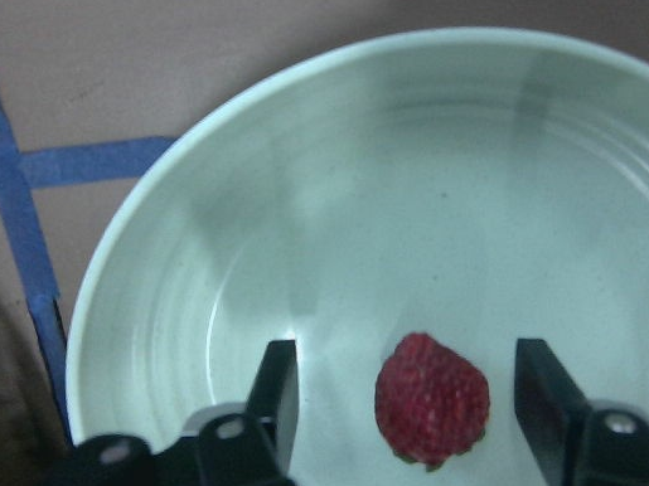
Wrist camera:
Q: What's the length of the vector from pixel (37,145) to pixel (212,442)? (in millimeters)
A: about 95 mm
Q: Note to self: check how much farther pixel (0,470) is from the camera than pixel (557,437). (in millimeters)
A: about 74 mm
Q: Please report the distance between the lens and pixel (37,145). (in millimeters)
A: about 156 mm
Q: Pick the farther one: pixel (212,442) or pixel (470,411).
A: pixel (470,411)
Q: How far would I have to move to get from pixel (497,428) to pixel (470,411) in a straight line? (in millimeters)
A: about 28 mm
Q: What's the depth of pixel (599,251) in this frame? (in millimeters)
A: about 158 mm
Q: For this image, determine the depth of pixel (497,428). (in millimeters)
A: about 181 mm
